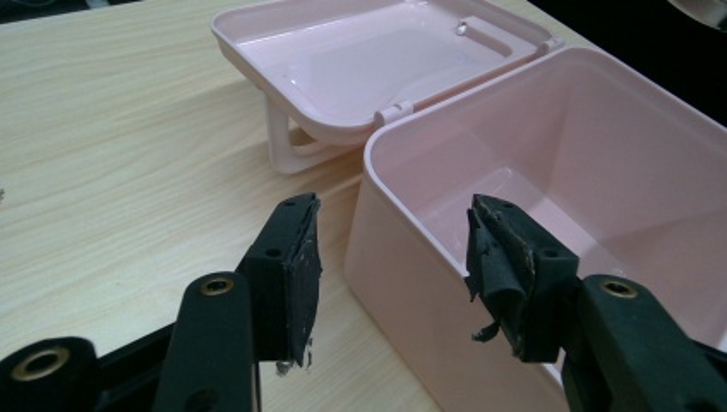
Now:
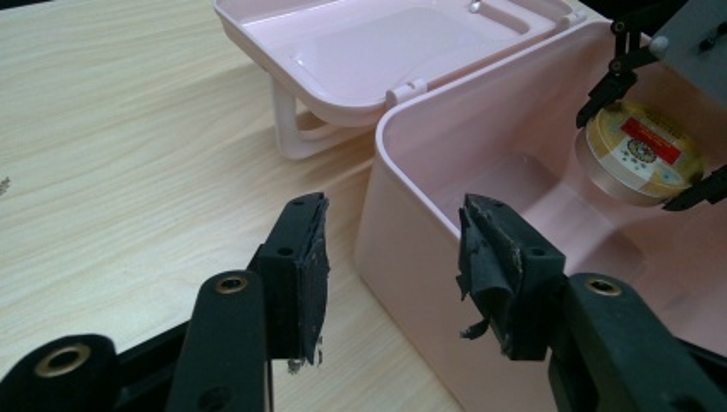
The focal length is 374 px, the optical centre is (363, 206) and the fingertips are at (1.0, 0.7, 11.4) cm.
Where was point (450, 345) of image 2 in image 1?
[439, 356]
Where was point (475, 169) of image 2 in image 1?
[460, 185]
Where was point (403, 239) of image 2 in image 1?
[390, 253]
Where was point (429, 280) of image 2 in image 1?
[416, 292]
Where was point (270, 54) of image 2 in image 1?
[263, 73]
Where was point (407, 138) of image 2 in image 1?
[393, 156]
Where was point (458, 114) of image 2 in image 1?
[443, 133]
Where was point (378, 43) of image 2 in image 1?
[367, 64]
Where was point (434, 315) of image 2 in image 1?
[422, 325]
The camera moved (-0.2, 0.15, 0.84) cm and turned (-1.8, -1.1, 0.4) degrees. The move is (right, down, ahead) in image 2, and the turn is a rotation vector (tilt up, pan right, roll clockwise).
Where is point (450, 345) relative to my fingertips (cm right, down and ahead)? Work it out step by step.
Same point in image 1: (439, 356)
Lens distortion: small
Corrected for the turn = (439, 356) rotated by (1.8, 1.1, -0.4) degrees = (447, 343)
Shift in x = 447 - 450 = -3 px, too small to triangulate
Depth: about 19.0 cm
Right of the camera = (x - centre x) * depth / focal length = (450 - 363) * 19.0 / 374 = 4.4 cm
Down from the camera = (y - centre y) * depth / focal length = (345 - 206) * 19.0 / 374 = 7.1 cm
Offset = (right, down, depth) - fingertips = (4.4, 7.1, 19.0) - (1.0, 0.7, 11.4) = (3.4, 6.4, 7.6) cm
Between the fingers? no
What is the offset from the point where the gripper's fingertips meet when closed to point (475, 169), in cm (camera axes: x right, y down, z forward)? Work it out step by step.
Same point in image 1: (460, 185)
Lens distortion: small
Corrected for the turn = (460, 185) rotated by (1.8, 1.1, -0.4) degrees = (468, 172)
Shift in x = 468 - 475 = -7 px, too small to triangulate
Depth: about 31.4 cm
Right of the camera = (x - centre x) * depth / focal length = (475 - 363) * 31.4 / 374 = 9.4 cm
Down from the camera = (y - centre y) * depth / focal length = (169 - 206) * 31.4 / 374 = -3.1 cm
Offset = (right, down, depth) - fingertips = (9.4, -3.1, 31.4) - (1.0, 0.7, 11.4) = (8.4, -3.8, 20.0) cm
Between the fingers? no
